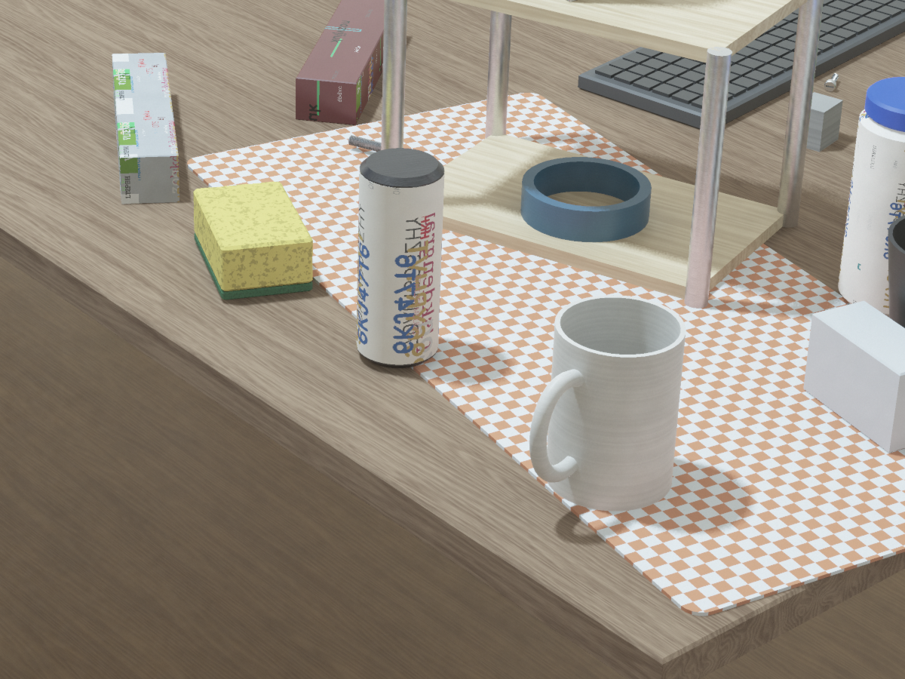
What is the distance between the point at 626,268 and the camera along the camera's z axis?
1652 millimetres

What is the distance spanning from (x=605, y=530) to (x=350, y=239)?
401 millimetres

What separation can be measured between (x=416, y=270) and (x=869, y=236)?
31.5 centimetres

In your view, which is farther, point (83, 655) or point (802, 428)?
point (83, 655)

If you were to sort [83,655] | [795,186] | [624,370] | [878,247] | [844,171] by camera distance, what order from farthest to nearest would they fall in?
[83,655], [844,171], [795,186], [878,247], [624,370]

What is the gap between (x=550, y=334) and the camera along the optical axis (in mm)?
1585

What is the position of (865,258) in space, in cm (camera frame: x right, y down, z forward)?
(27.6, -5.4, 160.4)

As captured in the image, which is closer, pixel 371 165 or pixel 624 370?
pixel 624 370

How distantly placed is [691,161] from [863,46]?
287mm

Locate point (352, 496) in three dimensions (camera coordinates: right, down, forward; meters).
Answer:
(-0.120, 0.189, 2.892)

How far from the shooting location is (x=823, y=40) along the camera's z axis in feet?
6.66

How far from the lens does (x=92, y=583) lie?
2.71 metres

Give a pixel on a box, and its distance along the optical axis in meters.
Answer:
(145, 129), 1.767 meters

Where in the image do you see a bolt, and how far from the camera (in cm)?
[831,83], 197.1 cm

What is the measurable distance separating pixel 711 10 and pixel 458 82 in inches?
15.51

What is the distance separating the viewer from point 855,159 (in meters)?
1.59

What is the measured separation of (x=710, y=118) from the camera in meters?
1.56

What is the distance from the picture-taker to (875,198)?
62.28 inches

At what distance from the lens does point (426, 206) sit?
148.4 centimetres
